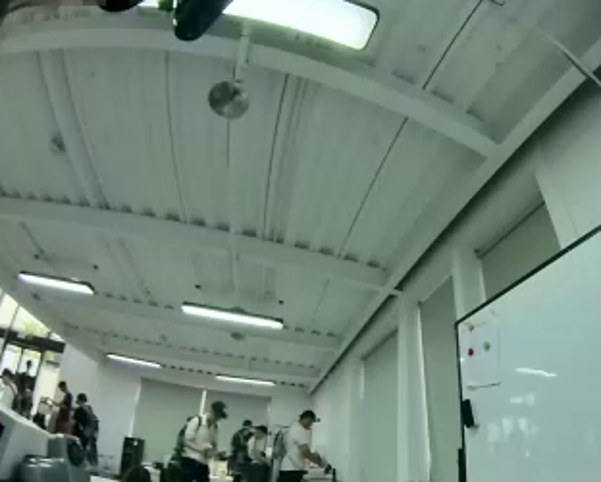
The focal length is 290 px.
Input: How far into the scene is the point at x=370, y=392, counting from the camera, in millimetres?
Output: 3385
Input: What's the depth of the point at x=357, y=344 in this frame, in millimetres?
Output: 3917
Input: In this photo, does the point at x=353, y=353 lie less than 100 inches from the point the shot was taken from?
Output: Nope.
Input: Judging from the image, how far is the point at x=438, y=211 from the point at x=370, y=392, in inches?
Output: 102.6
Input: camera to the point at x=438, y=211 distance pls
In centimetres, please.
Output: 200.0
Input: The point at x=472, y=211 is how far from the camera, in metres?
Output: 1.842
